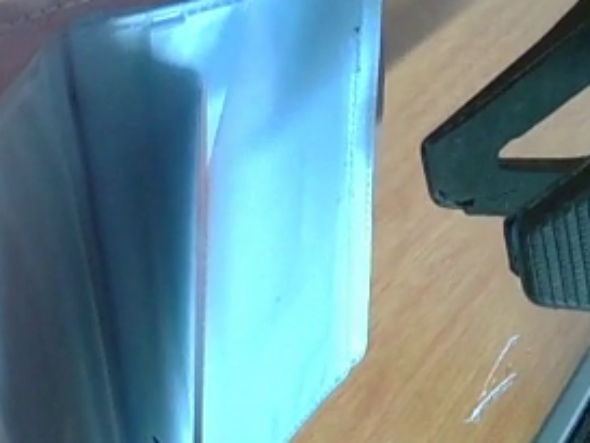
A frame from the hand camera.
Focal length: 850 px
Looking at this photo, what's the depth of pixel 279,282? approx. 15.0 centimeters
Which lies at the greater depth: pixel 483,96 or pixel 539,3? pixel 539,3
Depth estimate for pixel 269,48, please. approx. 13.3 centimeters
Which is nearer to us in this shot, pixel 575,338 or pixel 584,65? pixel 584,65
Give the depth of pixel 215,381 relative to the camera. approx. 14.1 centimeters
